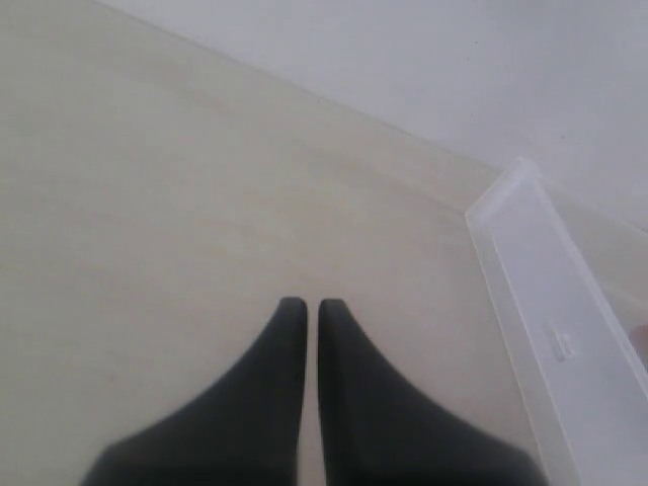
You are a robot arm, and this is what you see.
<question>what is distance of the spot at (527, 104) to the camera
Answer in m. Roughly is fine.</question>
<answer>0.53 meters</answer>
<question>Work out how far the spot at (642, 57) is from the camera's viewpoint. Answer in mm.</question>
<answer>498 millimeters</answer>
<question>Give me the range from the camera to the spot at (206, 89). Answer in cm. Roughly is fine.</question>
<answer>44 centimeters</answer>
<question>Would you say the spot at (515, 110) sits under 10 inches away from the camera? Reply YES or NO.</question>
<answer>NO</answer>
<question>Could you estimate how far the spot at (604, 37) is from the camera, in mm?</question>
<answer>483 millimeters</answer>
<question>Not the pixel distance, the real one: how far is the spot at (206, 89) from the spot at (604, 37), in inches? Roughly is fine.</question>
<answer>15 inches</answer>
